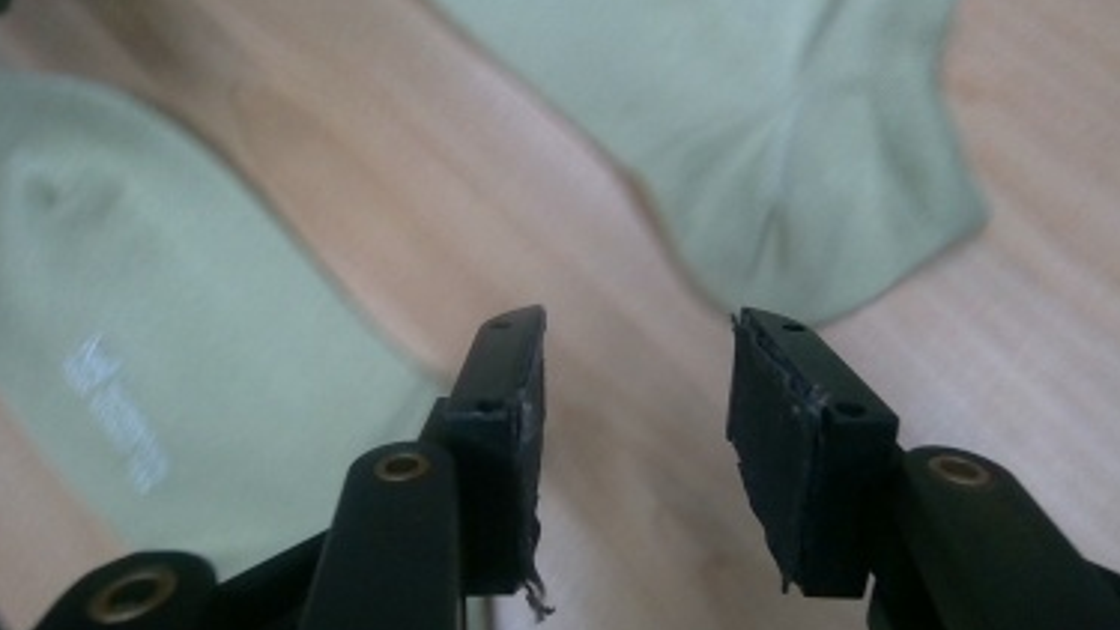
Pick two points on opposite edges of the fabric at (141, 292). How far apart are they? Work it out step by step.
Actual size ≈ 7.7 cm
Endpoints: (16, 411), (249, 192)
Size in pixels = √((249 − 16)² + (411 − 192)²) = 320 px
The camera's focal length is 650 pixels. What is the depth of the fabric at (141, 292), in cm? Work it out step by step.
Depth = focal length × actual size / size in pixels = 650 × 7.7 / 320 = 15.6 cm
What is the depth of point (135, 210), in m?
0.17
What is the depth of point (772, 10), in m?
0.17
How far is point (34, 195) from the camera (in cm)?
16.9
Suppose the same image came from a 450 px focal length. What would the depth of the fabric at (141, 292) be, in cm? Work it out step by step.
Depth = focal length × actual size / size in pixels = 450 × 7.7 / 320 = 10.8 cm
